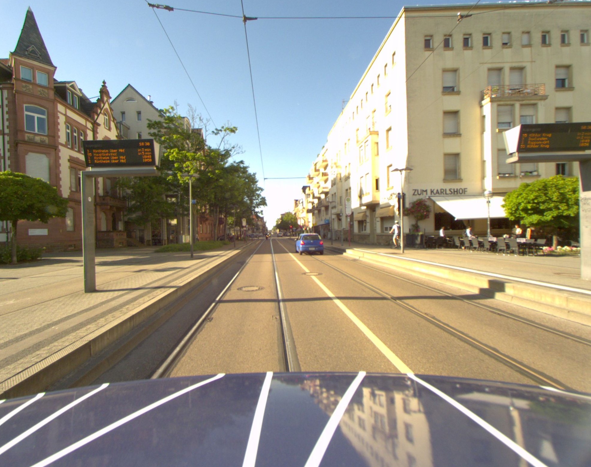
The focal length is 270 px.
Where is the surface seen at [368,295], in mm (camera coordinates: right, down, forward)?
(1841, 1600, 7288)

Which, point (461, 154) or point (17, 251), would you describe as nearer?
point (17, 251)

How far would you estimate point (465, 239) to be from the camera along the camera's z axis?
18425 mm

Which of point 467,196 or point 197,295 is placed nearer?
point 197,295

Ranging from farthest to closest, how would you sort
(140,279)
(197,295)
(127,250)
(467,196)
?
(127,250)
(467,196)
(140,279)
(197,295)

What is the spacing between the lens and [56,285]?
26.6 ft

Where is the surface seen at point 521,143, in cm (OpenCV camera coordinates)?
(485, -194, 646)

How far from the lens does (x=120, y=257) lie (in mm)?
17858

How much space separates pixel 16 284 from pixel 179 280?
6484 millimetres

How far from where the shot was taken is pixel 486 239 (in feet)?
60.6

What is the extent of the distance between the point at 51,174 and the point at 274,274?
73.7ft

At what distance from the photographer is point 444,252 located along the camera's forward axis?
17863 mm

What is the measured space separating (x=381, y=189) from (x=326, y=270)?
17.9m

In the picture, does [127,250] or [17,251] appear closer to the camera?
[17,251]

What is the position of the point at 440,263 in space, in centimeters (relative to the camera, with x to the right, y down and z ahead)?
(556, 119, 1127)

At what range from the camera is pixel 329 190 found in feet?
180

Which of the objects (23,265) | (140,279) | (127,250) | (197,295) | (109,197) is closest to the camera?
(197,295)

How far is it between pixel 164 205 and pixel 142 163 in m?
26.6

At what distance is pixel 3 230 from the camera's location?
1963 centimetres

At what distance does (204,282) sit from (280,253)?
509 inches

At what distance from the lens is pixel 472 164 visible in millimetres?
22543

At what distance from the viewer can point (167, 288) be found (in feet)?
21.8

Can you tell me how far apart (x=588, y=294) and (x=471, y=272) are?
287 centimetres
